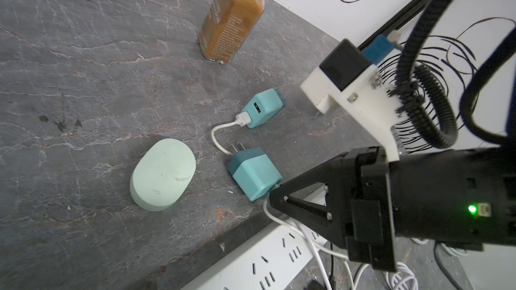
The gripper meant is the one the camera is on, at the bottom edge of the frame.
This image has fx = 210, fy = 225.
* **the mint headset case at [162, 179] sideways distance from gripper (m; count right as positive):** -0.052
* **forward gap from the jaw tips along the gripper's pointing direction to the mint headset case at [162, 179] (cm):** 7.7
